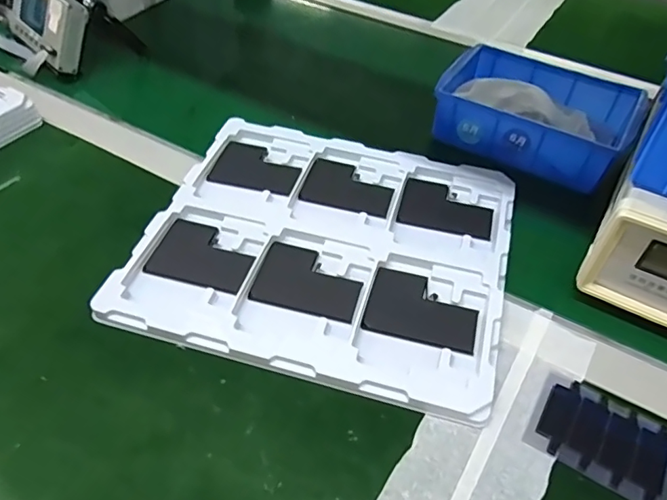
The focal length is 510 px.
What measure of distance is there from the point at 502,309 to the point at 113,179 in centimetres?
38.8

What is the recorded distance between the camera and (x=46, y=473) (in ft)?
1.08

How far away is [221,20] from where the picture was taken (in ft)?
3.02

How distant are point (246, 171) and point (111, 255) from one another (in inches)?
6.22

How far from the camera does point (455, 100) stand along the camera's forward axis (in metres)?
0.55

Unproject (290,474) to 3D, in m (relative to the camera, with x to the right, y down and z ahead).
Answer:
(-0.028, 0.149, 0.334)

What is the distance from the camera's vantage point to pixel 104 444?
1.123 feet

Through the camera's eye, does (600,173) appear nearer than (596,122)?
Yes

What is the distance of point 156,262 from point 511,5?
68.9 centimetres

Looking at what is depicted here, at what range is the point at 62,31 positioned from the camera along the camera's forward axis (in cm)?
62.3

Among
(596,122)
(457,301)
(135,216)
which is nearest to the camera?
(457,301)

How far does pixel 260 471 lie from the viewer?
1.099 ft

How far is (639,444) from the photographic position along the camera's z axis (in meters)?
0.35

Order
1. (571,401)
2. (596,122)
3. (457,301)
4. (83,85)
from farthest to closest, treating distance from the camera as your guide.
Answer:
(83,85)
(596,122)
(457,301)
(571,401)

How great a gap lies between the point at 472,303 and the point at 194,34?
71.3 centimetres

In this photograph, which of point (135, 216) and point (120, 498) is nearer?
point (120, 498)

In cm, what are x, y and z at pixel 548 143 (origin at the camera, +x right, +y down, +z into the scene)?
(21.6, -10.6, 52.1)

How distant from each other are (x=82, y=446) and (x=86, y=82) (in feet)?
1.66

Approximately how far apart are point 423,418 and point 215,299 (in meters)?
0.19

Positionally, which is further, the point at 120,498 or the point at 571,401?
the point at 571,401

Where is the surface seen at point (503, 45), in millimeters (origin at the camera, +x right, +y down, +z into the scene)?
(243, -292, 749)

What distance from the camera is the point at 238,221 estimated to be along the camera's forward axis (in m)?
0.48

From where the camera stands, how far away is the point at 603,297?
0.42 m
